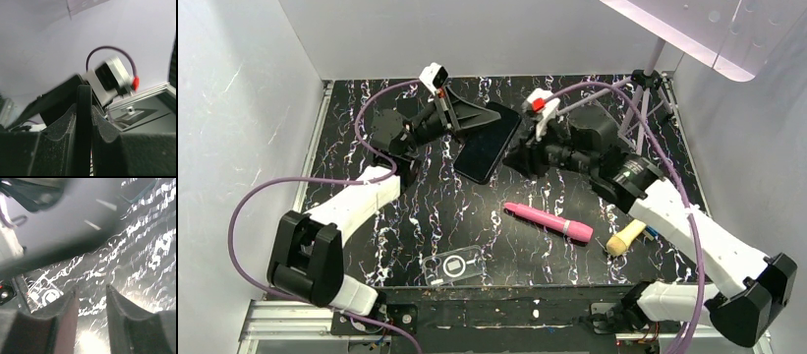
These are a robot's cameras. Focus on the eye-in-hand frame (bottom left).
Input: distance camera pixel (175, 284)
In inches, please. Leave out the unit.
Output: 15.4
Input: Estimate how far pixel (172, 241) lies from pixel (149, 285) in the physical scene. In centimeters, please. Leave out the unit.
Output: 16.7
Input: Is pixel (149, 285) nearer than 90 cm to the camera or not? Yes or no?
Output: Yes
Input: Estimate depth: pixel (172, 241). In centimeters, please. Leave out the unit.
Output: 44.1
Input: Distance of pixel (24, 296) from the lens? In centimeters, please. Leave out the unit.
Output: 48.5
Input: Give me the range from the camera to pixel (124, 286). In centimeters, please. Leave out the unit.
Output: 42.0
